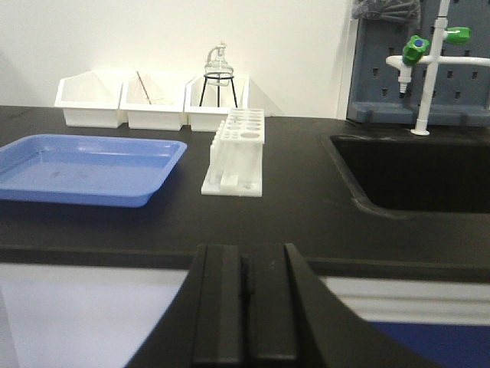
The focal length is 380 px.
Checking: how far is the green knob located at (414, 50) from the blue pegboard located at (462, 91)?
A) 44.4 cm
B) 30.7 cm
A
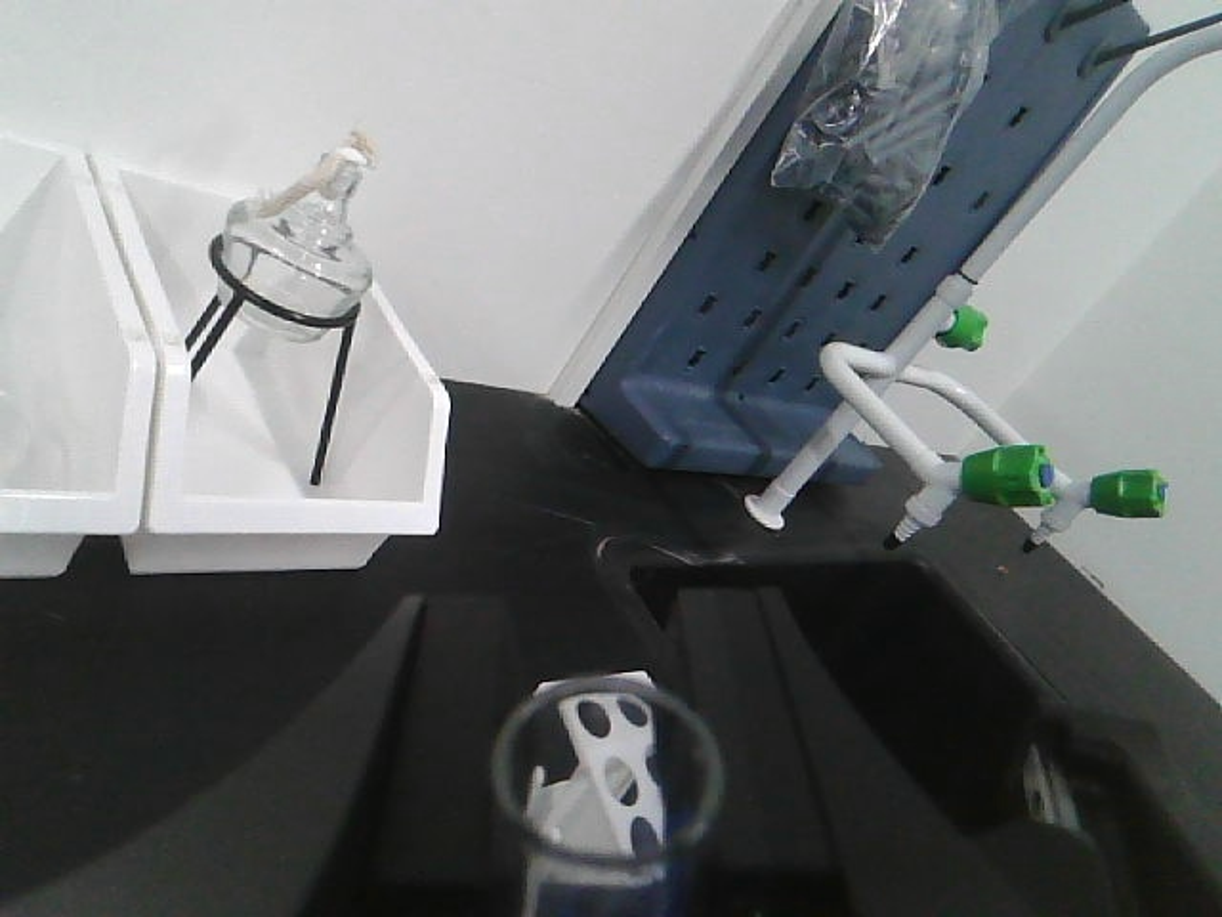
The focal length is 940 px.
Checking: how far is the green knob located at (1007, 476) from the blue pegboard located at (711, 383)?
A) 35.9 cm
B) 65.7 cm
C) 19.7 cm
A
